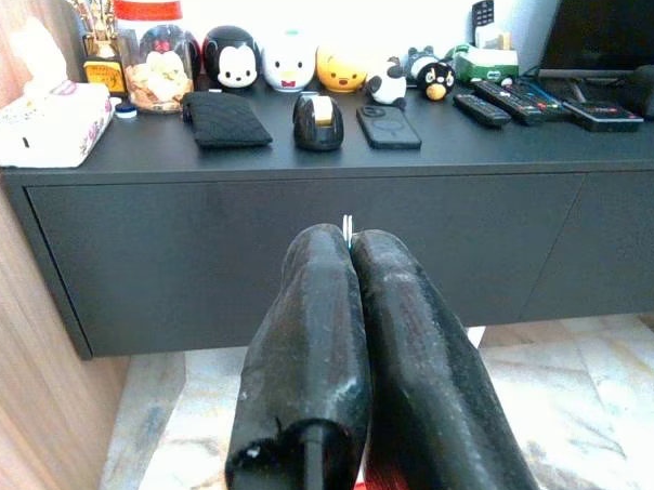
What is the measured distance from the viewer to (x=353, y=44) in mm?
820

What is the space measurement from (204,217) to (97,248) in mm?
154

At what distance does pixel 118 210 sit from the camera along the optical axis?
574 millimetres

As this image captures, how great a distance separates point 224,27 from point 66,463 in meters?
0.785

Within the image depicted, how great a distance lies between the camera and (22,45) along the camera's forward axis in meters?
0.502

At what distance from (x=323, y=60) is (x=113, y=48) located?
0.374 meters

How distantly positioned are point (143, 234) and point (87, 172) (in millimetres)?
109

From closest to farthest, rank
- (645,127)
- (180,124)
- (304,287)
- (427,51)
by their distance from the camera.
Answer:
1. (304,287)
2. (180,124)
3. (645,127)
4. (427,51)

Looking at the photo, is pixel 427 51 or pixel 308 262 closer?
pixel 308 262

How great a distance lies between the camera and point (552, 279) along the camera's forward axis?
31.92 inches

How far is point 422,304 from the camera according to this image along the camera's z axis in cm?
6.6

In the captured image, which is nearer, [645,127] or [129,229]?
[129,229]

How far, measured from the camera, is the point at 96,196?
0.555m

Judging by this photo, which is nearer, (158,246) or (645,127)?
(158,246)

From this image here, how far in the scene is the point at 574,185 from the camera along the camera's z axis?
0.686 meters

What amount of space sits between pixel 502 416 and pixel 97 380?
89.2 cm

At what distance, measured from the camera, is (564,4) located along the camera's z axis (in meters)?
0.790

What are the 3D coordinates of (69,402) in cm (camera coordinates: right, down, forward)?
(-40.7, 25.0, 68.2)

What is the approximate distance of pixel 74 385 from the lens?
0.697 meters

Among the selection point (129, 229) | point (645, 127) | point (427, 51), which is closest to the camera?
point (129, 229)

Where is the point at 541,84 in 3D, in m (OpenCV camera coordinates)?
(0.446, -0.334, 0.901)

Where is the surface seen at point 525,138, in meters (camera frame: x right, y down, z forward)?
(0.329, -0.177, 0.721)

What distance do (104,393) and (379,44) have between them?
2.935ft
